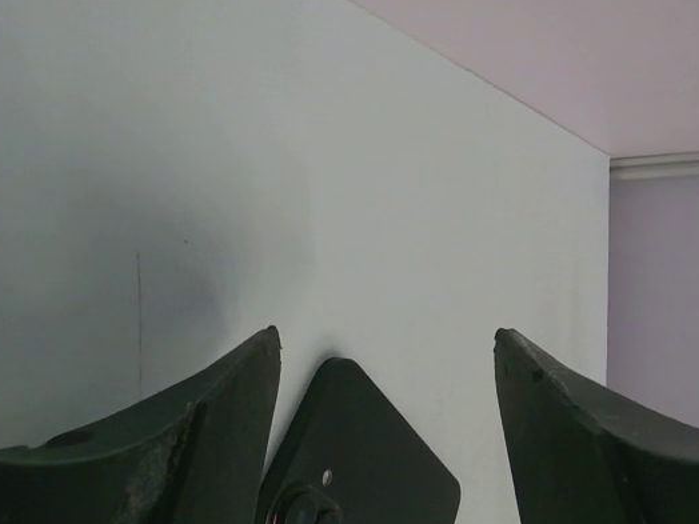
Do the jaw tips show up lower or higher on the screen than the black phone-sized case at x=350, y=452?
higher

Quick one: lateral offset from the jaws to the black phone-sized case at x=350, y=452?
left 0.014 m

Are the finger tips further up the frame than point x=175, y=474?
yes

